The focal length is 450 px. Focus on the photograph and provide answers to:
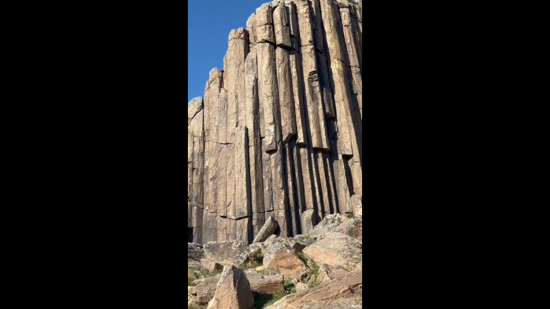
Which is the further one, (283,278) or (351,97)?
(351,97)

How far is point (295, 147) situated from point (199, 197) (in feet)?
33.7

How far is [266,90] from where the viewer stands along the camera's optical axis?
28.6 m

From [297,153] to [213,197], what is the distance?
6925 mm

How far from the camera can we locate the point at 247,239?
25.8m

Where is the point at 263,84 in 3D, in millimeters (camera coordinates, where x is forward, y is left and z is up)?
(28922, 717, 4502)

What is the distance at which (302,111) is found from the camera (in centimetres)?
2866

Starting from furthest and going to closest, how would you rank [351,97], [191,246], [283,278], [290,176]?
[351,97] > [290,176] > [191,246] > [283,278]

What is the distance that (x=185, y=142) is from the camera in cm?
343

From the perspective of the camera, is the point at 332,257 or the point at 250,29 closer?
the point at 332,257

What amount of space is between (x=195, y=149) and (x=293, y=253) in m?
24.7

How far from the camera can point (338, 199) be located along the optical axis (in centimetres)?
2806

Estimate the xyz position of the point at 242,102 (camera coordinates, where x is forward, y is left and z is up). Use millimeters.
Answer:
(29578, 2161, 3401)

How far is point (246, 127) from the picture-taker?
2823 cm

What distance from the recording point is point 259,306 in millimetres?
10086

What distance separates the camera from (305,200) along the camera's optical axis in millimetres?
26844

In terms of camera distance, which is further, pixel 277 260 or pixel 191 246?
pixel 191 246

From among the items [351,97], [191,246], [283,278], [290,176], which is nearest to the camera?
[283,278]

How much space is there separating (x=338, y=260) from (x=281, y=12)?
888 inches

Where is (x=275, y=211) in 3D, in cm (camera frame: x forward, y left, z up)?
(2627, -5, -332)

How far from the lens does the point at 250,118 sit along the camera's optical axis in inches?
1117

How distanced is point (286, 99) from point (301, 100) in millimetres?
1204

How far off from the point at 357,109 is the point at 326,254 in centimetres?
2065
